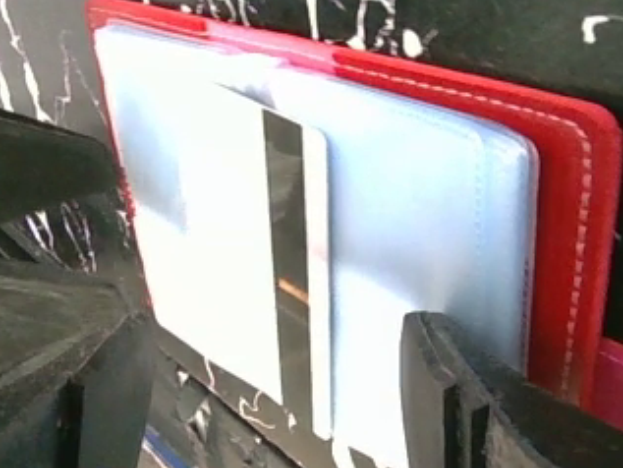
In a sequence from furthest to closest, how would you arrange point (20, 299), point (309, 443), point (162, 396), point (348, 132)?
point (162, 396)
point (309, 443)
point (20, 299)
point (348, 132)

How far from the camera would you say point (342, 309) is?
16.7cm

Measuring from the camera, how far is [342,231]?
0.155 meters

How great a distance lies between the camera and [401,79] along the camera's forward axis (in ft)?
0.442

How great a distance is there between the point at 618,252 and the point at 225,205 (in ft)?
0.315

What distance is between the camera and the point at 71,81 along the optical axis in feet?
0.835

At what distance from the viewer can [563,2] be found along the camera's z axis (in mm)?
110

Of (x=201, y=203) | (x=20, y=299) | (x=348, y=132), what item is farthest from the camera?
(x=201, y=203)

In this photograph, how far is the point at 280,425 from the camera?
241 millimetres

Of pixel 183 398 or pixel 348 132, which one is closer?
pixel 348 132

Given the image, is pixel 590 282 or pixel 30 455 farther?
pixel 590 282

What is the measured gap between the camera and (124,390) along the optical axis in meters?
0.130

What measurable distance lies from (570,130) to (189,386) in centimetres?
21.4

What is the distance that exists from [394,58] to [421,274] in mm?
39

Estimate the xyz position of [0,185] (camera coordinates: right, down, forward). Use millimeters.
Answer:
(-89, -14, 222)

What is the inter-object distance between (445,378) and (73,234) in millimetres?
236

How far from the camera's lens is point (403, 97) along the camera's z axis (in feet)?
0.439

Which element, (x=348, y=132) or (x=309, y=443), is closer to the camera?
(x=348, y=132)

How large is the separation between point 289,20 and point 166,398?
206 millimetres

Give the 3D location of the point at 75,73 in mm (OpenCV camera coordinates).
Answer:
(-76, -51, 249)

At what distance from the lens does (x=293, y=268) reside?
174 millimetres

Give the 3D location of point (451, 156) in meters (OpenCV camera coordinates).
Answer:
(0.023, -0.013, 0.125)

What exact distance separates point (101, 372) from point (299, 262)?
0.066 m
